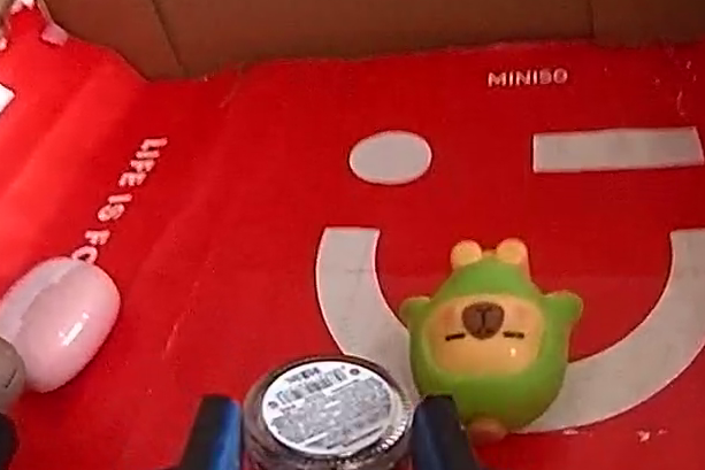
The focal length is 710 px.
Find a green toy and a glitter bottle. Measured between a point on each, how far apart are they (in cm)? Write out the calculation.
Green toy: at (489, 349), depth ≈ 16.1 cm
Glitter bottle: at (328, 453), depth ≈ 11.2 cm
Difference across the image ≈ 3.9 cm
Depth difference = 16.1 − 11.2 = 4.9 cm
Straight-line distance = √(difference across the image² + depth difference²) = √(3.9² + 4.9²) = 6.3 cm
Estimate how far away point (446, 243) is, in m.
0.236
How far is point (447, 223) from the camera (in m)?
0.243
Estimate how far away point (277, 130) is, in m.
0.306
